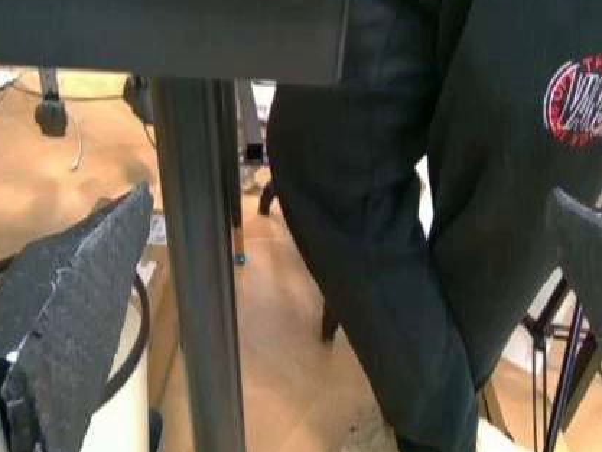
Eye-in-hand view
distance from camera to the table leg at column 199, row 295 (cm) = 33.6
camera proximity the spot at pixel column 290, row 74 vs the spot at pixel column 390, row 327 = spot at pixel column 290, row 74
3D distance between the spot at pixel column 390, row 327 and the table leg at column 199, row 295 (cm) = 30.4
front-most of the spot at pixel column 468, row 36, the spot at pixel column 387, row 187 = spot at pixel column 468, row 36
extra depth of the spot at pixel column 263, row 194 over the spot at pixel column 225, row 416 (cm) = 96.9
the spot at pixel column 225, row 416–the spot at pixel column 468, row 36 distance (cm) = 32.4
